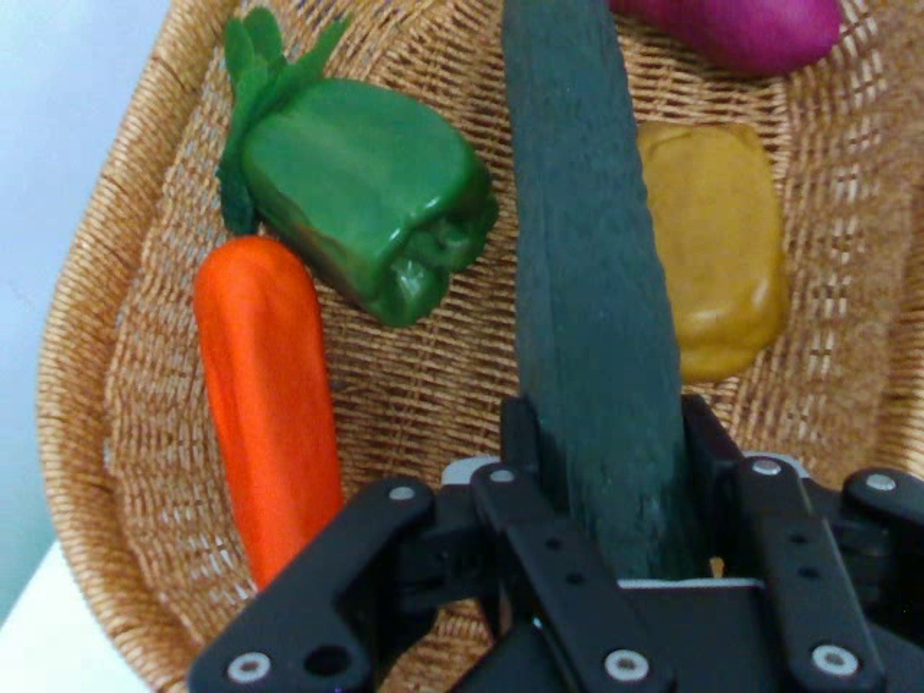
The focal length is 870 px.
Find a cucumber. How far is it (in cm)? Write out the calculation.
Pixel: (592, 289)
Opposite edges: (517, 298), (663, 279)
Size in pixels = √((663 − 517)² + (298 − 279)²) = 147 px
True size ≈ 3.3 cm
Depth = focal length × true size ÷ size in pixels = 870 × 3.3 ÷ 147 = 19.5 cm
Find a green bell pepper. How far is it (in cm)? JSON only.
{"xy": [367, 189], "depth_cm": 28.3}
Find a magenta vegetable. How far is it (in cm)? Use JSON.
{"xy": [737, 28], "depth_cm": 30.1}
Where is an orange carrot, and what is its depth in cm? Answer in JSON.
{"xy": [267, 397], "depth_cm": 27.6}
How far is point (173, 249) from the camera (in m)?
0.319
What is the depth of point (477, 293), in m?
0.325
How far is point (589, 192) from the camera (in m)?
0.196
